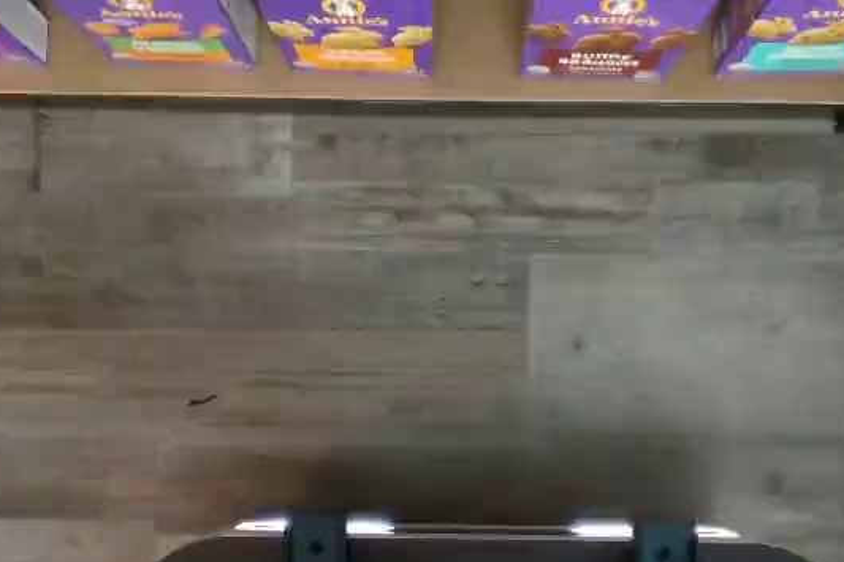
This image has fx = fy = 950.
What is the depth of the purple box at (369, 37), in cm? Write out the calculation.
True size: about 13.6 cm
Edge pixels: (276, 37), (433, 37)
Apparent size = 433 - 276 = 157 px
Distance = focal length * true size / apparent size = 950 * 13.6 / 157 = 82.3 cm
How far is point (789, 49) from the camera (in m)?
0.856
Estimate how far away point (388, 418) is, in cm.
99.7
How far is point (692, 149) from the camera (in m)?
0.987
